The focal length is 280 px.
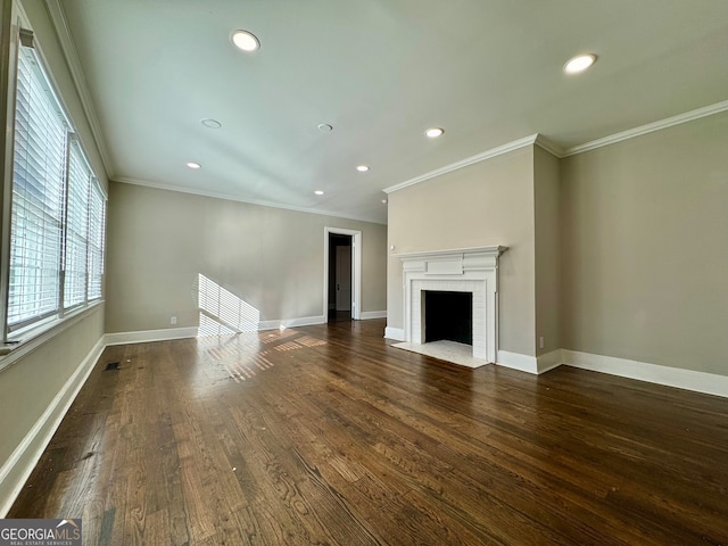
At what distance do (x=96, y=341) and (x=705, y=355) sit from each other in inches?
275

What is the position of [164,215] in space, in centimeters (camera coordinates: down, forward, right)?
(-101, 482, -350)

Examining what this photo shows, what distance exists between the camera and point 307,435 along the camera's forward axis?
1880mm

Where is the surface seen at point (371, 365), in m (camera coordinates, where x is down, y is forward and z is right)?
(1.14, 3.38, 0.09)

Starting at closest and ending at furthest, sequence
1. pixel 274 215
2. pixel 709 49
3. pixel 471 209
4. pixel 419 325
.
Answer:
pixel 709 49
pixel 471 209
pixel 419 325
pixel 274 215

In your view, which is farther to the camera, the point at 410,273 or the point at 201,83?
the point at 410,273

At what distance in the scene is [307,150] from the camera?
351cm

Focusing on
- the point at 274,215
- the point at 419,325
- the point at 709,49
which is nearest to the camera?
the point at 709,49

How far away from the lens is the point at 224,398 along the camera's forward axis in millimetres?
2445

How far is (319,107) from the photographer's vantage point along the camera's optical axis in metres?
2.62

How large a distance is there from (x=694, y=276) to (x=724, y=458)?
6.09ft

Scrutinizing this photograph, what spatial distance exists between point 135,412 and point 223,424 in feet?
2.69

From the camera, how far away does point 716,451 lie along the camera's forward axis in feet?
5.70

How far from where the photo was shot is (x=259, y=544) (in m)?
1.09

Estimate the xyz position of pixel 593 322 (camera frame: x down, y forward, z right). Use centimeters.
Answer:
(59, 329, 274)

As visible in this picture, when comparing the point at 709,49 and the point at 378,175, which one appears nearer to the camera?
the point at 709,49

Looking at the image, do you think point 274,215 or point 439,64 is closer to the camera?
point 439,64

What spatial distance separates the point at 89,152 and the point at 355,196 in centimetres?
375

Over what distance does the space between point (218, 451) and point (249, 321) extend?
418 centimetres

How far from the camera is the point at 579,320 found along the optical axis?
3.39 m

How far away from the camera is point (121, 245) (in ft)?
14.6

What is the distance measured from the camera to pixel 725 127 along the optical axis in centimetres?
257

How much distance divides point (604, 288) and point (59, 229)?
5.30 metres
